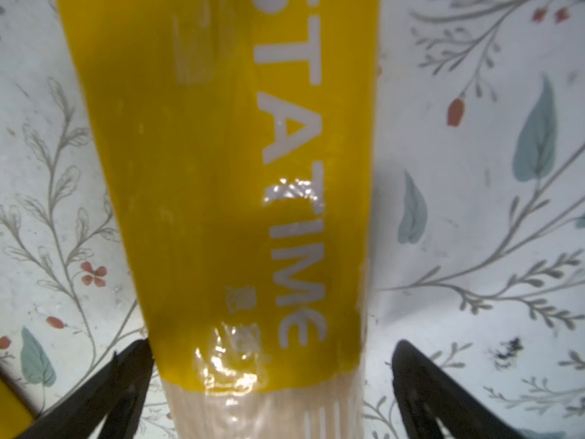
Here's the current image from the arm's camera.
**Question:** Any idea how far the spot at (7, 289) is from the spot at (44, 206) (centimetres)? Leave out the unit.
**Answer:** 4.5

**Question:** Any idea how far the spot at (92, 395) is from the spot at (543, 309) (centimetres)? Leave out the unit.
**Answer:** 16.4

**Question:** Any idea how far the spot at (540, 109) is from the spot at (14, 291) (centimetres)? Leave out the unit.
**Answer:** 21.5

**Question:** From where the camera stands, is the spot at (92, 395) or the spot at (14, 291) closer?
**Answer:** spot at (92, 395)

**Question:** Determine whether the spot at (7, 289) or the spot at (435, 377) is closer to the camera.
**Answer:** spot at (435, 377)

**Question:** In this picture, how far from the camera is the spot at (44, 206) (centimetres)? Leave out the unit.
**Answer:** 8.9

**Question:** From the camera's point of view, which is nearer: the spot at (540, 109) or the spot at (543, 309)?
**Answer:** spot at (540, 109)

